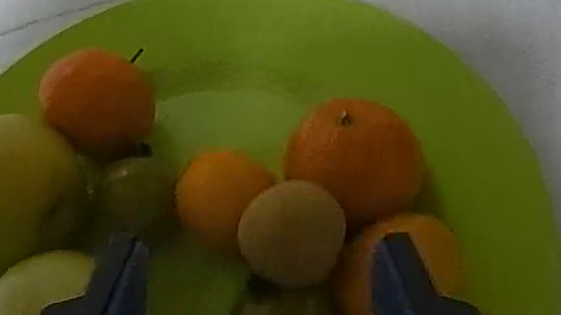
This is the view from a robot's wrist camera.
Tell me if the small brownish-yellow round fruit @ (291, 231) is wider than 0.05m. no
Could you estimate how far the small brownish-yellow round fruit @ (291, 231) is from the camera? approximately 0.158m
